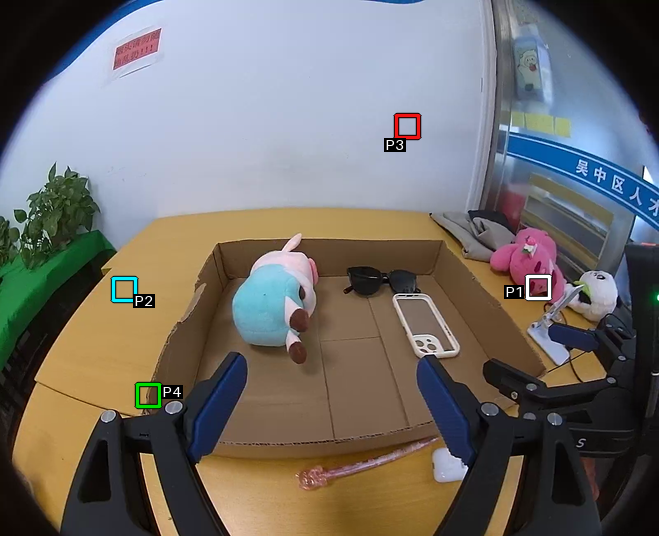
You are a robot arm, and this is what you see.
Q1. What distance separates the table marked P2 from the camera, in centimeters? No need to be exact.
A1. 42 centimetres

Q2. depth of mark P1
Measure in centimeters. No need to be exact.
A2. 45 centimetres

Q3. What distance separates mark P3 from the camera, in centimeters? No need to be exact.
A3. 75 centimetres

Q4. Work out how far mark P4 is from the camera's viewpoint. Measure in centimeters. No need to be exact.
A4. 17 centimetres

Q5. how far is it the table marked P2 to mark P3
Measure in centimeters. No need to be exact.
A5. 99 centimetres

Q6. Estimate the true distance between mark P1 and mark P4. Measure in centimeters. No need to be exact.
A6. 73 centimetres

